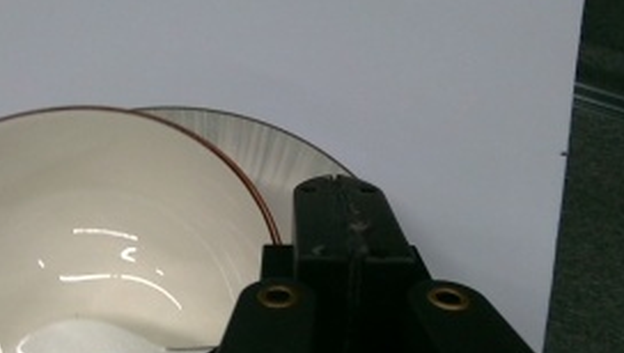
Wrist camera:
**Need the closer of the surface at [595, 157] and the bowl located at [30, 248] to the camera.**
The bowl located at [30, 248] is the nearer one.

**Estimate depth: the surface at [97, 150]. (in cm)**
About 14.0 cm from the camera.

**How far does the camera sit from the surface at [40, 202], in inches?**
Somewhere near 5.6 in.

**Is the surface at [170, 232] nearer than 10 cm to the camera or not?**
Nope

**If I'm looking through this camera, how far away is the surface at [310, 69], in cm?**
Maybe 25.4 cm.

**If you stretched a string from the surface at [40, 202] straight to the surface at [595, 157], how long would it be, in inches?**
49.8 in or so.

